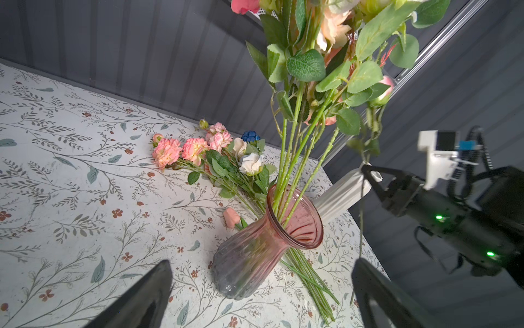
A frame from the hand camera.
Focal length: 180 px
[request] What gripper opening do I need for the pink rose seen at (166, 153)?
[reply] approx. 5.2 cm
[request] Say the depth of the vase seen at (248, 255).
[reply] approx. 28.6 cm
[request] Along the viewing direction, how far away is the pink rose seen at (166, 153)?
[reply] approx. 41.1 cm
